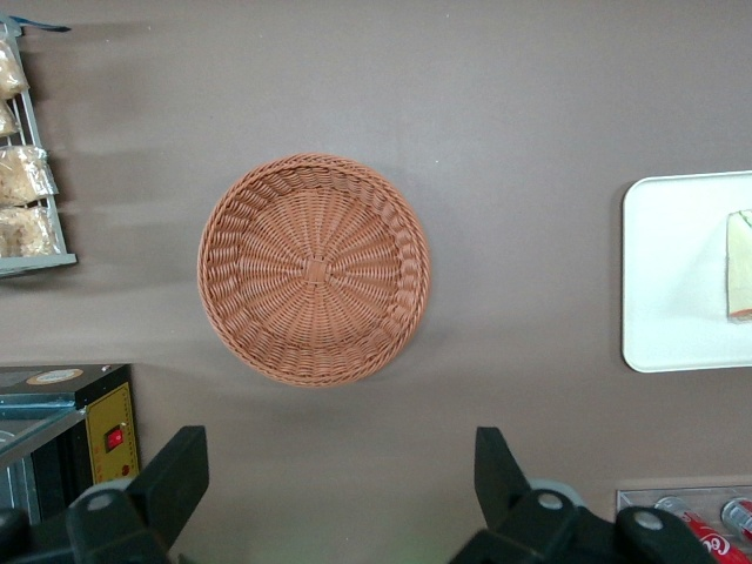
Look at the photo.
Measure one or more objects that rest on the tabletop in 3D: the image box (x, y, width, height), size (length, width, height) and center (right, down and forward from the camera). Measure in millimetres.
1. round wicker basket: [199, 154, 231, 233], [285, 283, 53], [-77, -14, 598] mm

